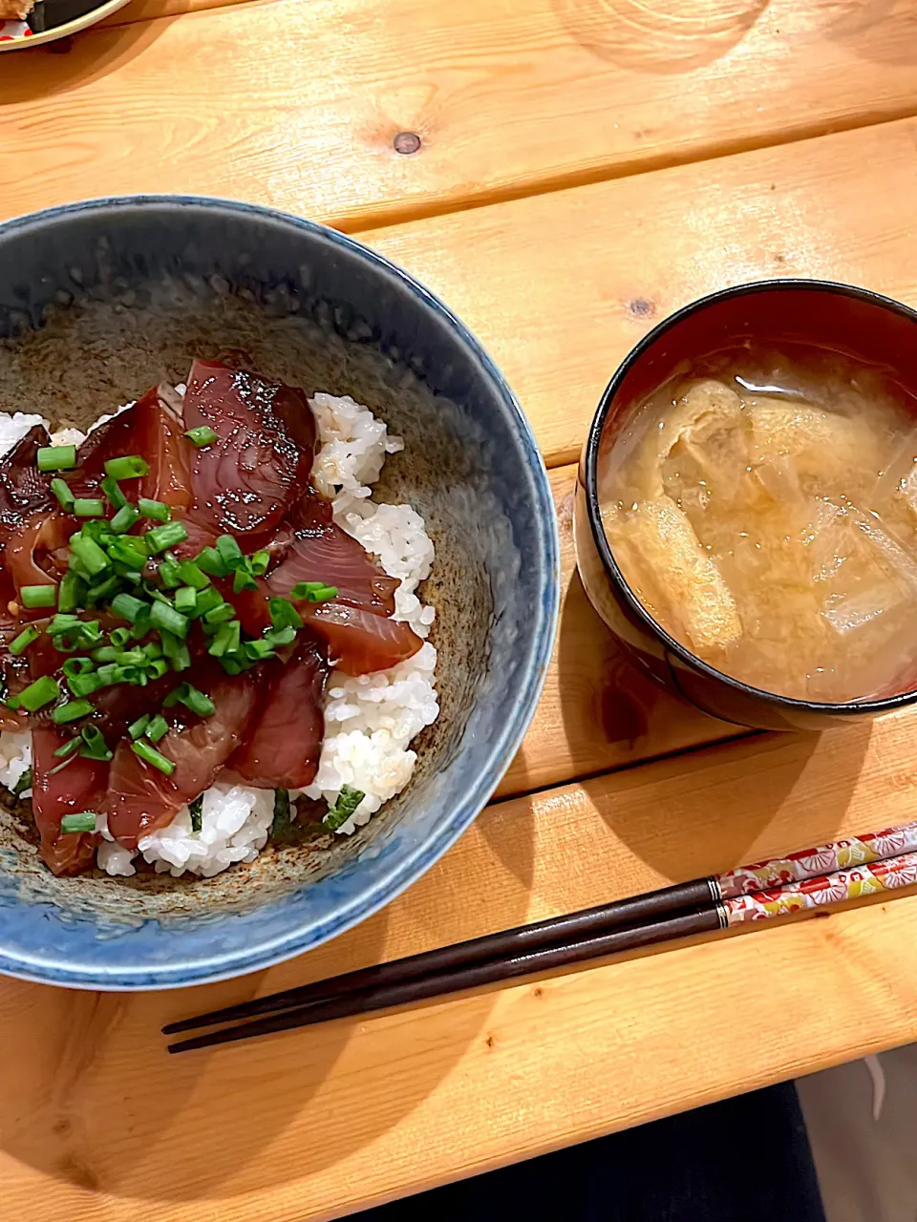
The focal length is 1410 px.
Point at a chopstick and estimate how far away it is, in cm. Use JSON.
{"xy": [462, 977], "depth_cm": 35.0}
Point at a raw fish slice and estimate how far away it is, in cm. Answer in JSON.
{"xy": [241, 451], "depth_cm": 34.6}
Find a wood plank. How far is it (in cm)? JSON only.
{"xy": [597, 692], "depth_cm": 37.4}
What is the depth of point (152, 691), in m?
0.332
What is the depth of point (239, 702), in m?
0.335
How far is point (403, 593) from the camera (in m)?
0.363
